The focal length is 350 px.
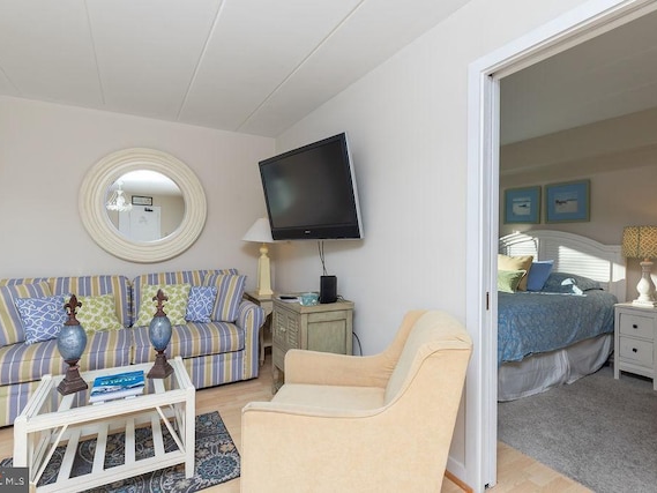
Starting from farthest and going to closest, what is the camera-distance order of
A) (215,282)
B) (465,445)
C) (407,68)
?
(215,282) → (407,68) → (465,445)

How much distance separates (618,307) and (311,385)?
2945mm

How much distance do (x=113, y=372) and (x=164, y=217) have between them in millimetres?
1781

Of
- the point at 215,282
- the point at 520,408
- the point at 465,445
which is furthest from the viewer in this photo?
the point at 215,282

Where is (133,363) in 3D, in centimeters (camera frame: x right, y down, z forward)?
(-136, 81, 238)

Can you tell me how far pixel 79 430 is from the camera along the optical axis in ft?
6.12

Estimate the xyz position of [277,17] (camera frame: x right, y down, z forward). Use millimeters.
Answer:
(-263, -1180, 1782)

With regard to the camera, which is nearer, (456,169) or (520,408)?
(456,169)

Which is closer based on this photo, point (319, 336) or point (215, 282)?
point (319, 336)

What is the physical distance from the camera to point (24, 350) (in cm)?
219

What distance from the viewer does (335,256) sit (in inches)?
112

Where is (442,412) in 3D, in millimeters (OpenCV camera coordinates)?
(407, 594, 1250)

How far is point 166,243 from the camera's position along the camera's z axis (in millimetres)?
3371

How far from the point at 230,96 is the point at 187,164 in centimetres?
105

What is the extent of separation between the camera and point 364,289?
2.49 meters

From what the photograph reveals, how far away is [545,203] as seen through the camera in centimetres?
416

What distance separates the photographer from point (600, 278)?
11.8ft

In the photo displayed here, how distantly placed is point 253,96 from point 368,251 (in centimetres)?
156

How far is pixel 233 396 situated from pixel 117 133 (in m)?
2.59

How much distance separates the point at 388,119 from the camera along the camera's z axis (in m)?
2.20

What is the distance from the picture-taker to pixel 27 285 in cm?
253

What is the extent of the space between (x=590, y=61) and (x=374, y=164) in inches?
60.8

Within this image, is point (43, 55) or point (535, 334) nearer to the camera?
point (43, 55)
